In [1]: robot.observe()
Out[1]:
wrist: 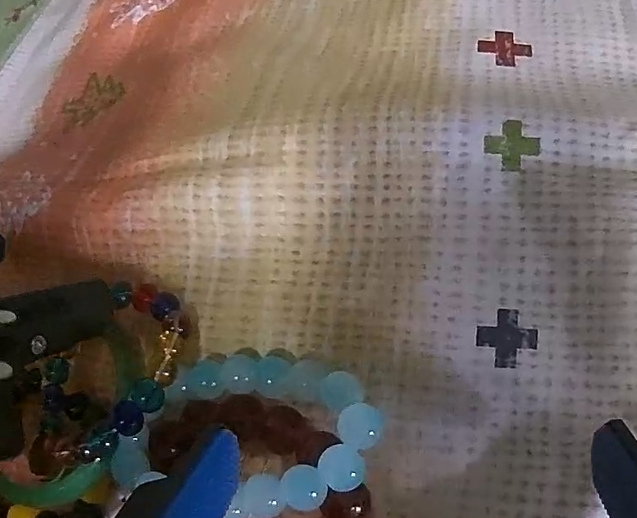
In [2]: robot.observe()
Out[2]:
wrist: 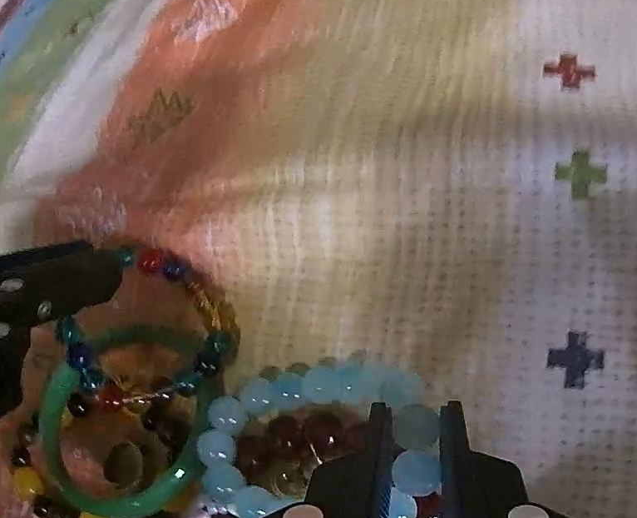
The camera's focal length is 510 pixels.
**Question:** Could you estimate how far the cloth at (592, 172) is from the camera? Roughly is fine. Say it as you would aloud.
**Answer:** Fourteen centimetres.

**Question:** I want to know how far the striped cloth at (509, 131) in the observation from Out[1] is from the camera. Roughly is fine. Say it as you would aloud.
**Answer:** Fourteen centimetres.

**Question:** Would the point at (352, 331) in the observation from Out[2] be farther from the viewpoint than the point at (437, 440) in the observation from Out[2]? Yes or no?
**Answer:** Yes.

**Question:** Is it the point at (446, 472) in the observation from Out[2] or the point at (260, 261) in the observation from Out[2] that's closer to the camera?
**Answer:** The point at (446, 472) in the observation from Out[2].

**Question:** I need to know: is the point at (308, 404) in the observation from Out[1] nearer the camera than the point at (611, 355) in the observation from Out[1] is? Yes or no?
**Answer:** No.

